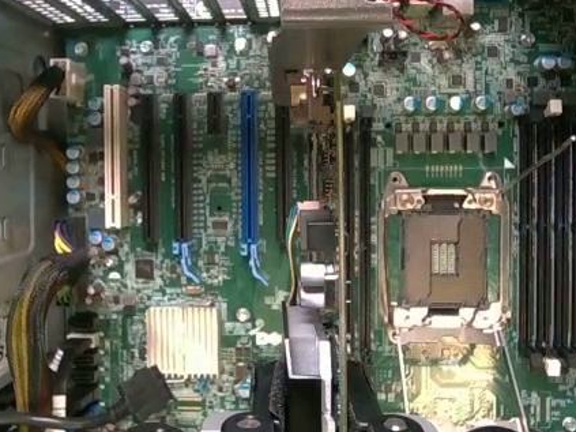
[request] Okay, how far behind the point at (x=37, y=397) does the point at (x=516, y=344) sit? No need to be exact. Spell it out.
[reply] Three inches
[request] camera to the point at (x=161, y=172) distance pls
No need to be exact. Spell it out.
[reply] Thirteen inches
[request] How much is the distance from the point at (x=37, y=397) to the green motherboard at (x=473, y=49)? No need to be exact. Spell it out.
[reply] Twelve inches
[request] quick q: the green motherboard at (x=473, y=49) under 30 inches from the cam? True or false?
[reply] True
